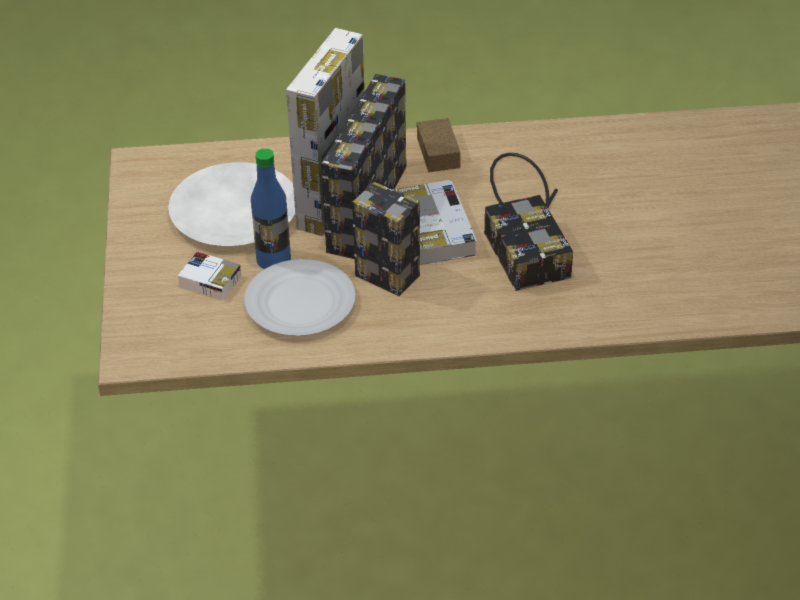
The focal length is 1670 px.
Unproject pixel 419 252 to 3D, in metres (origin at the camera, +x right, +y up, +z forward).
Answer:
(0.033, 0.080, 2.802)

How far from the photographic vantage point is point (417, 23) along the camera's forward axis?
4.734 m

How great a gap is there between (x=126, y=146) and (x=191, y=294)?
161.7 centimetres

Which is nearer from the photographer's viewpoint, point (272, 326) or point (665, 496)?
point (272, 326)

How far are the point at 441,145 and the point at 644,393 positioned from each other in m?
0.929

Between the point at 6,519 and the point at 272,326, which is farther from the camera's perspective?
the point at 6,519

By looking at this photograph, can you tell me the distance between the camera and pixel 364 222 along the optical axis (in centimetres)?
274.0

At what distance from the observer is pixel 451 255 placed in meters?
2.865

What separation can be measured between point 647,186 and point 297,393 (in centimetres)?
104.6

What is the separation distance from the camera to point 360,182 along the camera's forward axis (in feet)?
9.169

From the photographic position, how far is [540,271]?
279.6 centimetres

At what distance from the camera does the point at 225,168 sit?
9.943 feet

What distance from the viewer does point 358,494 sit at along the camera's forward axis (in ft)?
11.414

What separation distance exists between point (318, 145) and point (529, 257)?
0.399 metres

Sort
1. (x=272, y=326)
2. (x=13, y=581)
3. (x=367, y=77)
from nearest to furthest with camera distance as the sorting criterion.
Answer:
(x=272, y=326)
(x=13, y=581)
(x=367, y=77)

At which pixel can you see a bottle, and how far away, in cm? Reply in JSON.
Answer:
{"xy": [269, 213], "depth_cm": 276.6}

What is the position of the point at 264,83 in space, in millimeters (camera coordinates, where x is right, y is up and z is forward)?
(-369, 589, 4535)

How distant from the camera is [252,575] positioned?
10.927 ft
